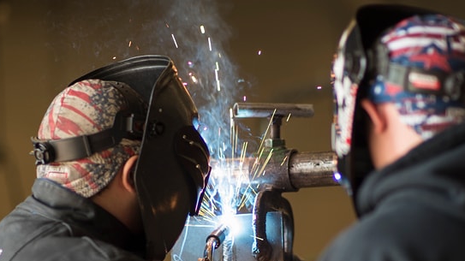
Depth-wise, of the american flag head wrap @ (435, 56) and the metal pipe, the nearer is the american flag head wrap.
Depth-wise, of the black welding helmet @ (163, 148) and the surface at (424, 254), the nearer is the surface at (424, 254).
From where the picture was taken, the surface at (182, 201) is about 195 cm away.
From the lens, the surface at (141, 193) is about 187 cm away.
